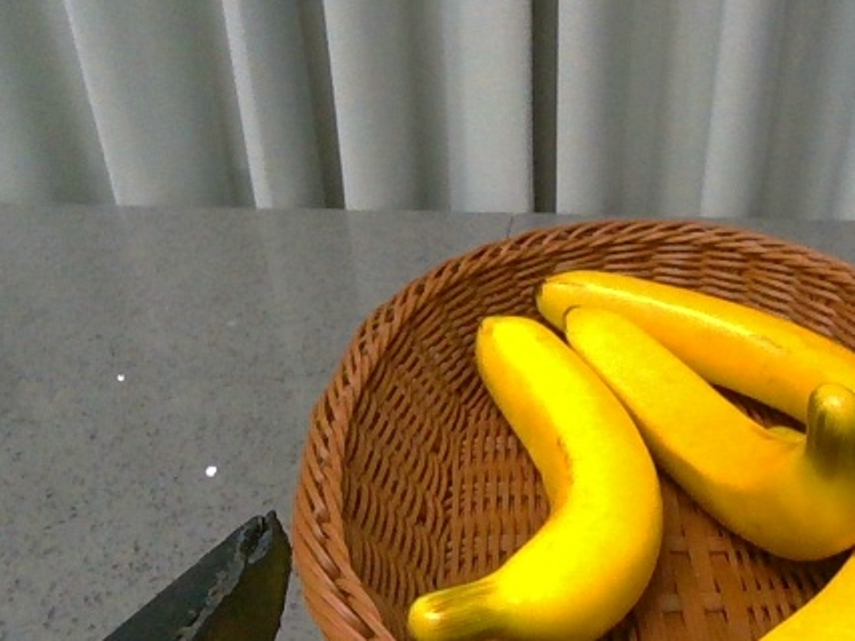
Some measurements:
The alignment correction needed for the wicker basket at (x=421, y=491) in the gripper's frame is 4.8 cm left and 13.8 cm down.
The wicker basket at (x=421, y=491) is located 22.5 cm from the end effector's fingertips.
